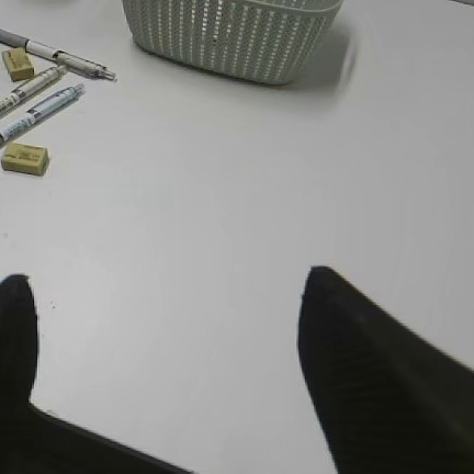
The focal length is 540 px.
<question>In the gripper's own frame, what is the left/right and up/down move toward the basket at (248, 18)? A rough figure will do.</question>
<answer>7 cm right and 2 cm up.</answer>
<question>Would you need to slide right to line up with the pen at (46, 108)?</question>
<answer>No.</answer>
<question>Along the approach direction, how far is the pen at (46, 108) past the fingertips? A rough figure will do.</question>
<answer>36 cm.</answer>
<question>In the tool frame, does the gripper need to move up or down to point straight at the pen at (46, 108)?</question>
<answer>Down.</answer>
